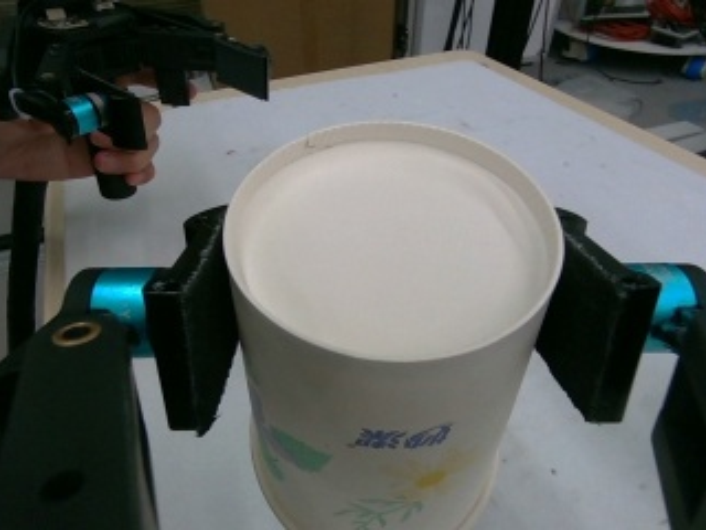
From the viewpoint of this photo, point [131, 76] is 28.0 centimeters away.
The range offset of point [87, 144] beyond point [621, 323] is 22.2 centimeters.
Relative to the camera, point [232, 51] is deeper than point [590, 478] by 3.3 centimeters.
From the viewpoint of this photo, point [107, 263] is 32.4 centimeters away.
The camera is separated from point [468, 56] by 66.6 centimeters.
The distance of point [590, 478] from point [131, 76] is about 32.1 centimeters.
